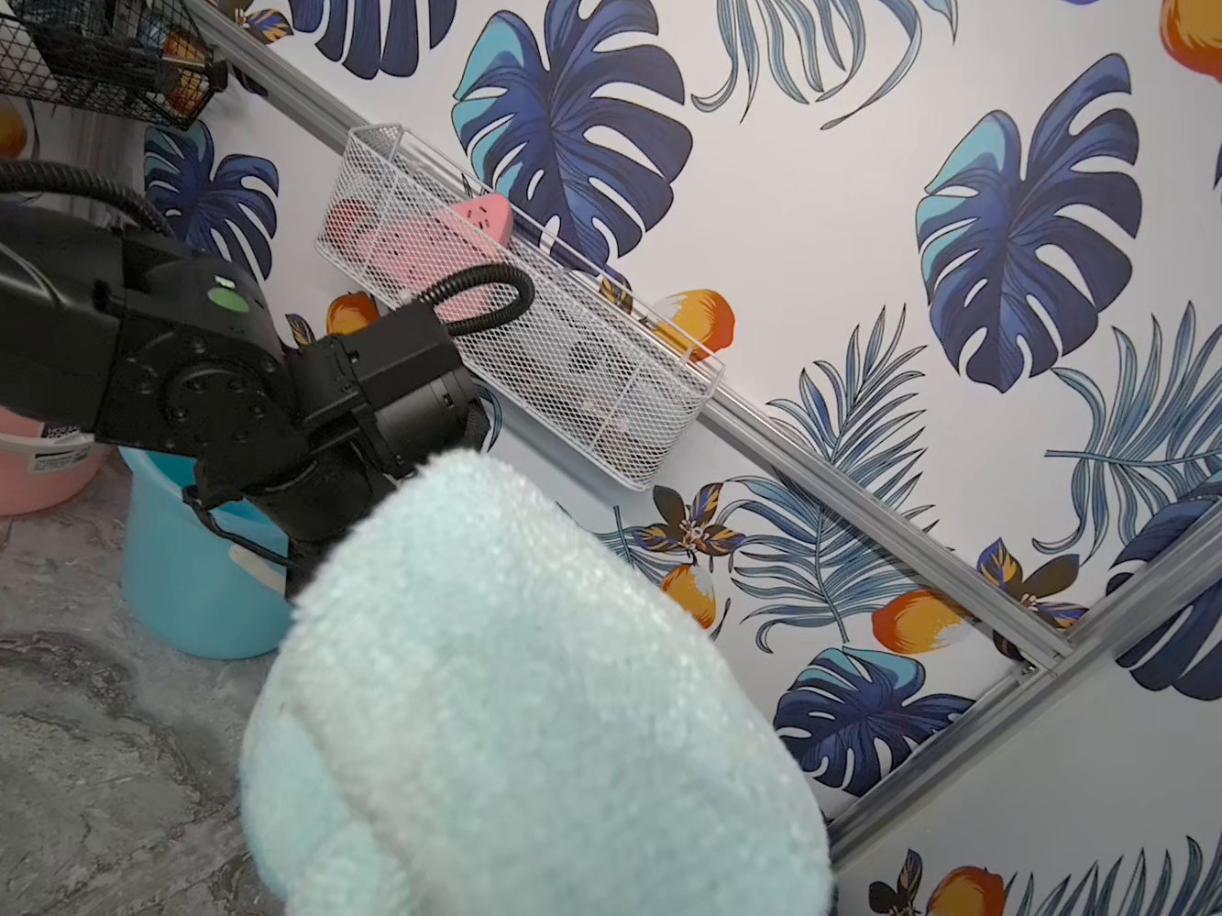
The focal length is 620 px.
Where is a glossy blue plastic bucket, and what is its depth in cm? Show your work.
Location: (196, 600)
Edge pixels: (132, 490), (242, 657)
Apparent size = sqrt((242 - 132)**2 + (657 - 490)**2) = 200 px
Actual size ~ 16.8 cm
Depth = focal length * actual size / apparent size = 620 * 16.8 / 200 = 52.1 cm
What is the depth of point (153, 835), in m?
0.452
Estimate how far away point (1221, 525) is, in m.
0.510
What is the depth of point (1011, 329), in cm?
53.5
